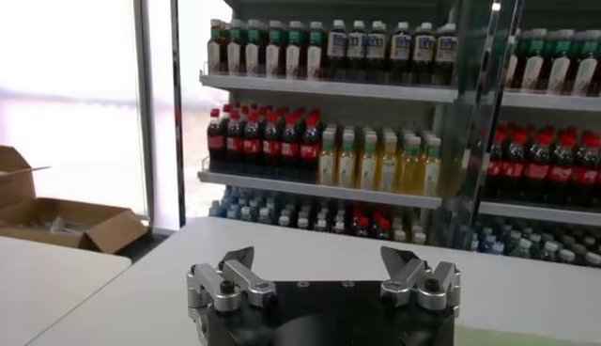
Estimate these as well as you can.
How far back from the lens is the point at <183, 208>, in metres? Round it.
1.14 m
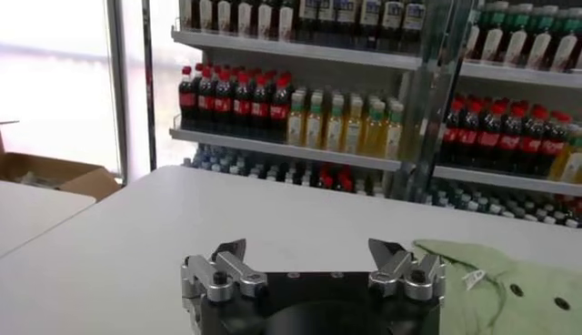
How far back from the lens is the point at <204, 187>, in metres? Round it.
0.56 m
